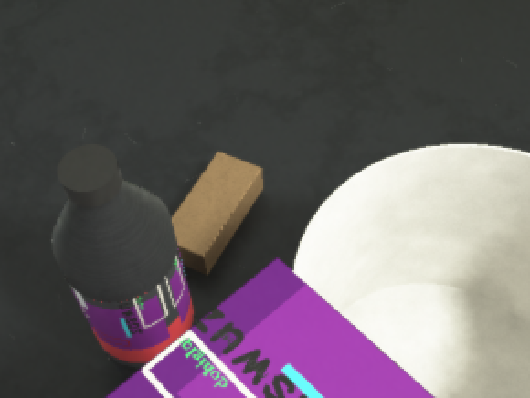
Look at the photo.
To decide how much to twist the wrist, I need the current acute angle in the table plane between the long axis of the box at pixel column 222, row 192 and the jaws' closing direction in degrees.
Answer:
61
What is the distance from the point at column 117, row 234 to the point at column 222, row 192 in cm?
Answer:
18.5
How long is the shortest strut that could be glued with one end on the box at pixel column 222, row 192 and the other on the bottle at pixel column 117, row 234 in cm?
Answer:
2.7
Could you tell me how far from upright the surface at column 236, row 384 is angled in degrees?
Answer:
90
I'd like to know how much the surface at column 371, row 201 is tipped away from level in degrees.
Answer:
89
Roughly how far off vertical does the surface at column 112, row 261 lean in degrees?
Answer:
29
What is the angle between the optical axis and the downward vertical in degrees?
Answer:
36
